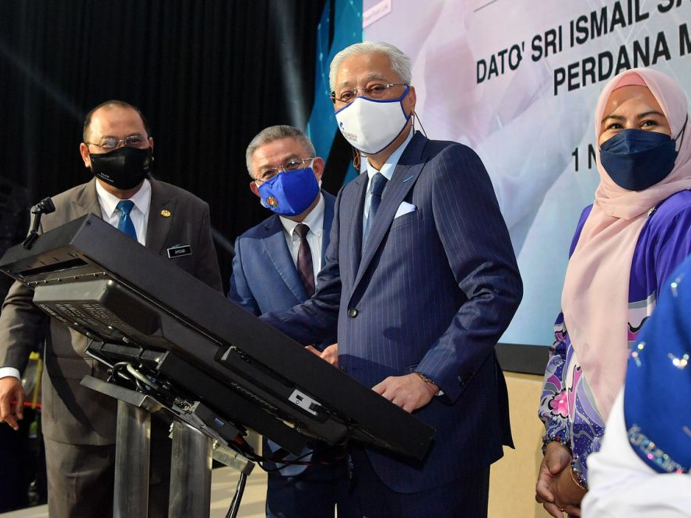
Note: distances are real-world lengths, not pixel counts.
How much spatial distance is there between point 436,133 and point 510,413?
1.57m

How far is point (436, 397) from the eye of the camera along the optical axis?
1.33 m

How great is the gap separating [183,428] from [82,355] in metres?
1.02

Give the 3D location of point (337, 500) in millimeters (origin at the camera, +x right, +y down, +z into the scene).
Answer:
(-24, 697, 1892)

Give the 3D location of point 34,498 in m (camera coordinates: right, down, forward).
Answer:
(-2.12, 1.63, 4.44)

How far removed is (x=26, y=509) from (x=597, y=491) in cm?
473

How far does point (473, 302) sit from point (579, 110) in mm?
1833

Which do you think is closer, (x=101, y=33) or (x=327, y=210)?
(x=327, y=210)

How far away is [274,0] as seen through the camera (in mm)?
5889

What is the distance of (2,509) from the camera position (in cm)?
429

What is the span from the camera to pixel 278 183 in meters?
2.36

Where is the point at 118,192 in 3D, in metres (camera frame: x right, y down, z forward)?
(-0.79, -0.23, 2.26)

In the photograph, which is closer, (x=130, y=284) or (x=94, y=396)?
(x=130, y=284)

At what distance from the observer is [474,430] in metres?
1.42

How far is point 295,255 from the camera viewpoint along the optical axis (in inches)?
93.5

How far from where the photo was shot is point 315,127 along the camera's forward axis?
5.72 m

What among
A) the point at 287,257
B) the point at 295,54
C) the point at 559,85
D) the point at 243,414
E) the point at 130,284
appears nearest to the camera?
the point at 130,284

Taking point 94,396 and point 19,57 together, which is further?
point 19,57

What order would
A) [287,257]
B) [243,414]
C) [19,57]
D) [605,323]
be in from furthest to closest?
[19,57], [287,257], [605,323], [243,414]

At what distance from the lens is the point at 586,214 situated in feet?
5.53

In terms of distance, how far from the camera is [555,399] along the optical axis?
1541mm

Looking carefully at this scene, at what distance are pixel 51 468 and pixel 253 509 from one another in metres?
2.34

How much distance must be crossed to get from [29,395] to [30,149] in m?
1.74
